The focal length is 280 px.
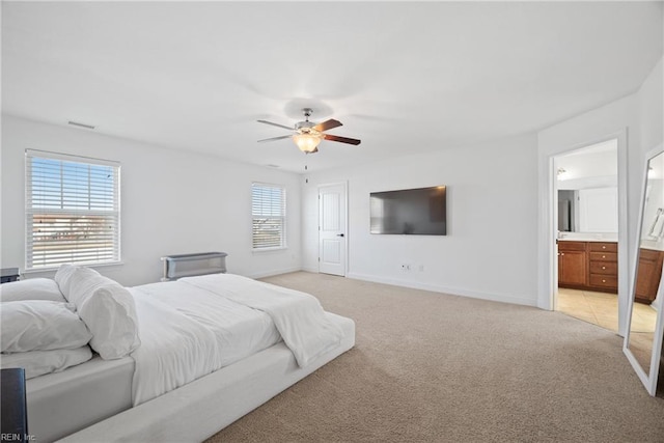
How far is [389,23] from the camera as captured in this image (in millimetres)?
1785

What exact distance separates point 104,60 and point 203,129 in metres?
1.56

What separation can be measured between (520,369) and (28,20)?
4320mm

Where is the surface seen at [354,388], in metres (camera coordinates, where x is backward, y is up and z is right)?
(-2.05, -1.24, 0.17)

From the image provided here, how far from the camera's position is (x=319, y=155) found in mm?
5129

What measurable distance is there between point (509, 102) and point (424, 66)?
1.32m

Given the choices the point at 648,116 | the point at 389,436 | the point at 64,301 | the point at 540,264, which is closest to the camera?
the point at 389,436

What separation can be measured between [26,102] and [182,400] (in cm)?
351

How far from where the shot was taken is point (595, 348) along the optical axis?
2.69 meters

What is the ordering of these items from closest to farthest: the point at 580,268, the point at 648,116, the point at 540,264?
the point at 648,116
the point at 540,264
the point at 580,268

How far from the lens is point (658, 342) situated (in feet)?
6.68

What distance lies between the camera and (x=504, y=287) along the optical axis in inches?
166

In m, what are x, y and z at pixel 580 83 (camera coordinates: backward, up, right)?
(-2.56, 1.28, 2.30)

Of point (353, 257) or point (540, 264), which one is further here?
point (353, 257)

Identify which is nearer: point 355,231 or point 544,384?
point 544,384

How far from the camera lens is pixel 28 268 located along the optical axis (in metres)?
3.38

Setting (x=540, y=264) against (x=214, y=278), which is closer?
(x=214, y=278)

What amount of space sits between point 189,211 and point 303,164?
238 centimetres

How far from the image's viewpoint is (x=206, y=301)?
7.90ft

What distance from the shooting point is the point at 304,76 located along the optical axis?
2393 millimetres

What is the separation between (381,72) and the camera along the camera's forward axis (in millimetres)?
2340

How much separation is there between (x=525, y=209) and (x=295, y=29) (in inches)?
155

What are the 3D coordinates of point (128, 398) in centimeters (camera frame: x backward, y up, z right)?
(-146, -93, -107)
